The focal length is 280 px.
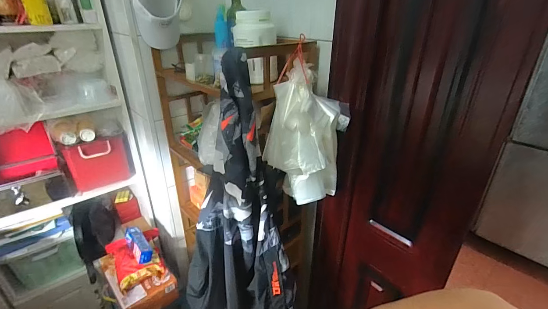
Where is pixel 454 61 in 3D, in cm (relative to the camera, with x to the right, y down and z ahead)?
(39.9, -20.5, 62.1)

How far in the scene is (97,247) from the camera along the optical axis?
134.5cm

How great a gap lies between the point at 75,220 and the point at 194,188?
540 mm

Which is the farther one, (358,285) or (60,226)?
(60,226)

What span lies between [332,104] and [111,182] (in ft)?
3.45

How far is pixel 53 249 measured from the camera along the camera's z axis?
1161 millimetres

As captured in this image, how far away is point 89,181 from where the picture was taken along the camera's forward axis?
1209 mm

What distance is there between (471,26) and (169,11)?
86.9 centimetres

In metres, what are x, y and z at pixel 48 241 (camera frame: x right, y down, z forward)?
(-0.918, 0.353, 1.140)

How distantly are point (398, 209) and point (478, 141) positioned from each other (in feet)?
0.96

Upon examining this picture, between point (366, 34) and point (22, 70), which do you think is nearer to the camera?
point (366, 34)

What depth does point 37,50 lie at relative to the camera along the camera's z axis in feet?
3.53

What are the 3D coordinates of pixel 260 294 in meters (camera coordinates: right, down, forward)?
(-0.039, 0.410, 0.821)

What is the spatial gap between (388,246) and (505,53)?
602mm

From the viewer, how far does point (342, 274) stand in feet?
3.49

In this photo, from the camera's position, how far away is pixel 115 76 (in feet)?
3.72

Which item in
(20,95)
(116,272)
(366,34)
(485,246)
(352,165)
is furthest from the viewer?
(485,246)

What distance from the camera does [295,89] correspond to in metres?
0.76

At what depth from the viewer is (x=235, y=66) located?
0.62 metres

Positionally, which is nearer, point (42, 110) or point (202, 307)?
point (202, 307)

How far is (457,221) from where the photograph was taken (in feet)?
2.34

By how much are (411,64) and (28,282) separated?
1.59 meters

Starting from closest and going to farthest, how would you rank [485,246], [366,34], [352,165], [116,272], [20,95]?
[366,34] → [352,165] → [20,95] → [116,272] → [485,246]
